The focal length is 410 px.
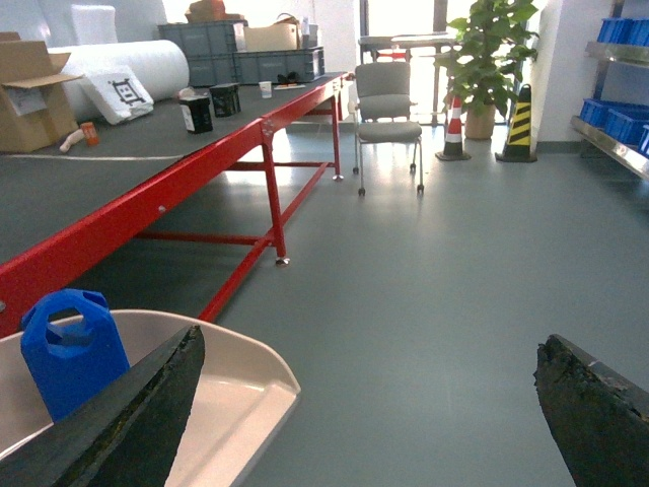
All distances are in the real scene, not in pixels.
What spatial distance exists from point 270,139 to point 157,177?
835 mm

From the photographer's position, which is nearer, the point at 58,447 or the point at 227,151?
the point at 58,447

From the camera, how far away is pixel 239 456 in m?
0.230

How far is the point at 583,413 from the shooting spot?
82 mm

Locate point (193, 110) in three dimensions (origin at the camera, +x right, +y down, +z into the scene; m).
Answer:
(-0.541, -0.556, 1.583)

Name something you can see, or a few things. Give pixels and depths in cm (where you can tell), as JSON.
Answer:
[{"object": "potted plant", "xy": [487, 41]}, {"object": "tray", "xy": [243, 386], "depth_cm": 28.2}, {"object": "striped cone", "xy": [518, 122]}, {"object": "chair", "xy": [387, 95]}]

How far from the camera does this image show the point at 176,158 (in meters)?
1.339

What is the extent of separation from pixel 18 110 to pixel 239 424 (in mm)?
1776

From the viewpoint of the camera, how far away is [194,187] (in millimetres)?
1302

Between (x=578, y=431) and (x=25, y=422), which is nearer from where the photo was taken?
(x=578, y=431)

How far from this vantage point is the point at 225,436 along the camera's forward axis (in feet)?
0.805

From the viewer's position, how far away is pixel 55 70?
5.355 ft

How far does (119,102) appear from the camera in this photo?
75.96 inches

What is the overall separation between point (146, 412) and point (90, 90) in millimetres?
2218

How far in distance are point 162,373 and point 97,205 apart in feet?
3.641

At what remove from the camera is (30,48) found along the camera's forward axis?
5.011 feet

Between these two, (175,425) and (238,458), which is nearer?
(175,425)

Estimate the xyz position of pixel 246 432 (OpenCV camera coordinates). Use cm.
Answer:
(-5.1, 10.9, 24.2)
